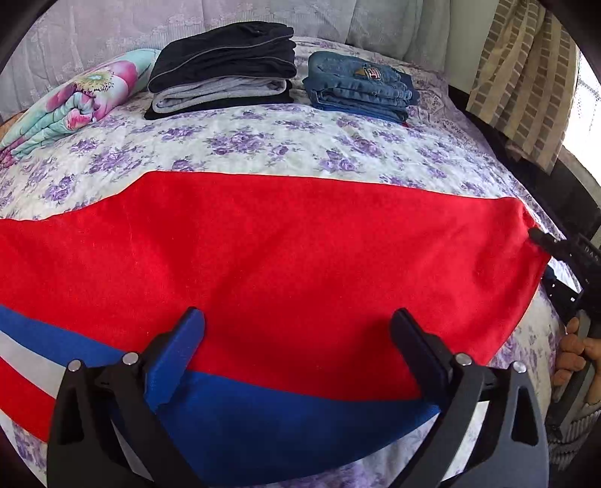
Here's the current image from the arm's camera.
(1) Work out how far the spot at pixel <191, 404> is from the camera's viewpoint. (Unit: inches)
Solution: Around 3.0 in
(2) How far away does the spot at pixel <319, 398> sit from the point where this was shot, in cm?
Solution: Around 9.0 cm
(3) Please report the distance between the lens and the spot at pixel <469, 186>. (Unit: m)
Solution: Around 0.271 m
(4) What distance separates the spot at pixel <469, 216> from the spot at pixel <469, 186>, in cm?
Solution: Around 14.4 cm
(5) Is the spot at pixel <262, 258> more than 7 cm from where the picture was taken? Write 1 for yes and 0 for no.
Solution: 1
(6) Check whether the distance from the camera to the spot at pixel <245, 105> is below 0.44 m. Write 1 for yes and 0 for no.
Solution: 1
